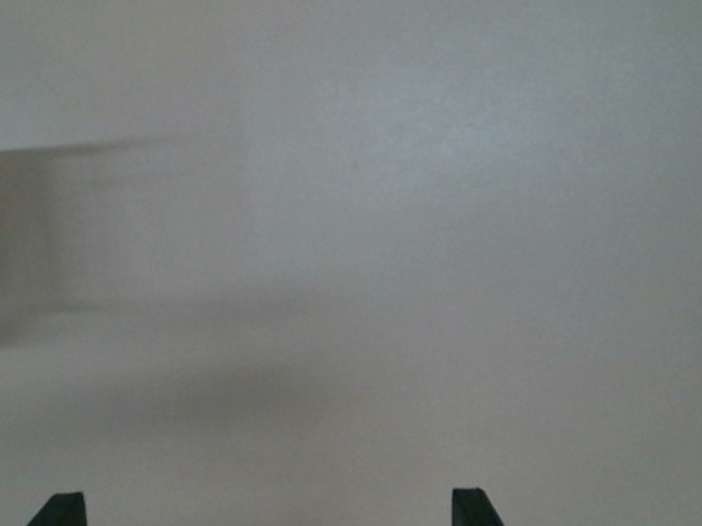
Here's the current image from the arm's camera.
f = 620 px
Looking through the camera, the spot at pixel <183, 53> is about sixty-one centimetres away.
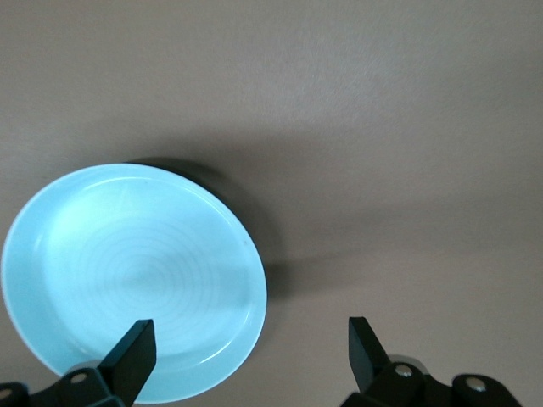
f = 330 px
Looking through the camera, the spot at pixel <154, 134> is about twenty-two centimetres away.
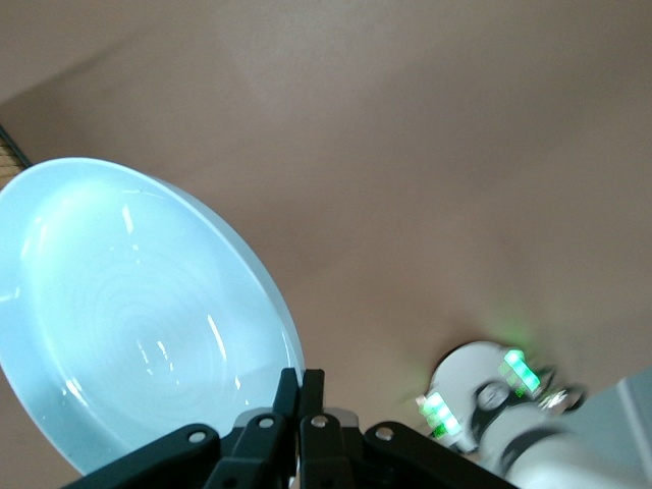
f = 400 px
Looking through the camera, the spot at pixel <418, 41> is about fifty-one centimetres away.
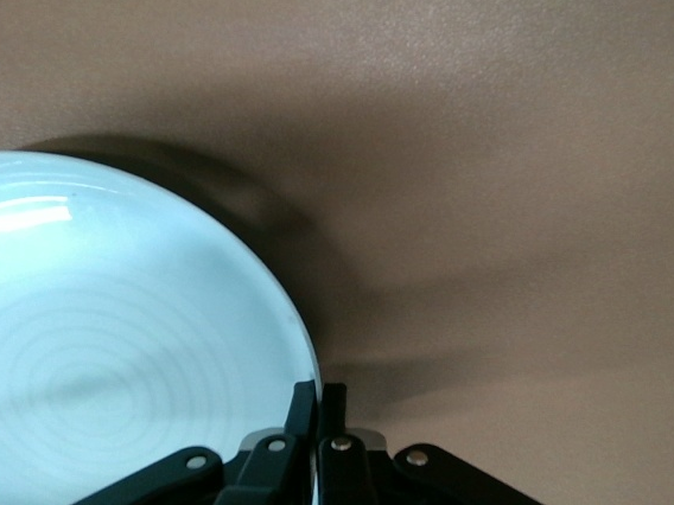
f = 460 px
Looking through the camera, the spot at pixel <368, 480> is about ten centimetres away.
